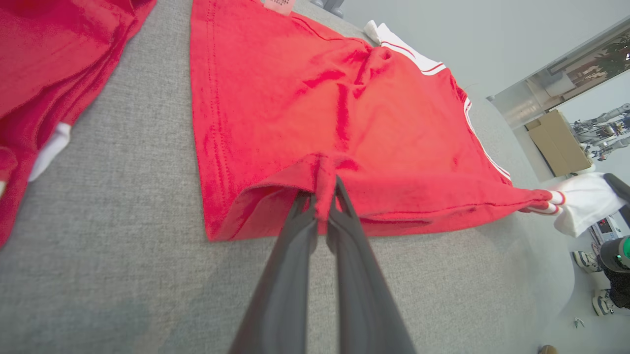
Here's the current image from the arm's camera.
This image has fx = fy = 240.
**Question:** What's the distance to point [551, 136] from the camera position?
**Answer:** It's roughly 2.283m from the lens.

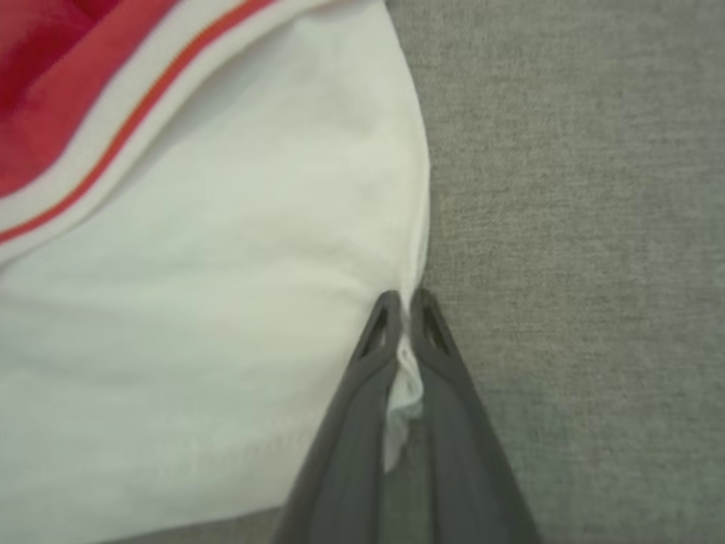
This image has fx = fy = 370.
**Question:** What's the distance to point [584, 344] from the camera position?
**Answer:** It's roughly 0.083m from the lens.

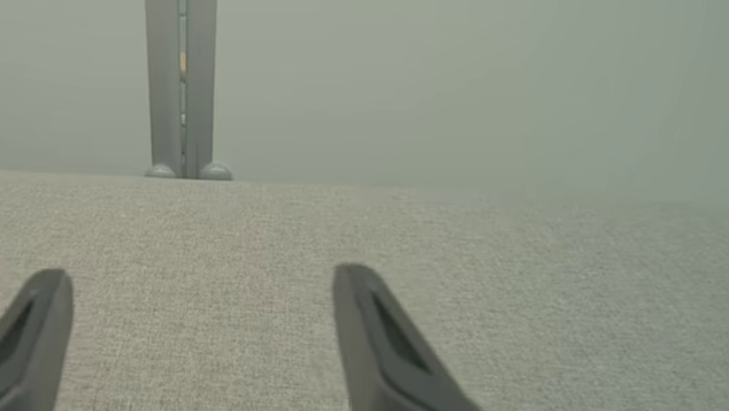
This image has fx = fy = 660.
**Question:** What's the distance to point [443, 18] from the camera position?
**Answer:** It's roughly 0.752m from the lens.

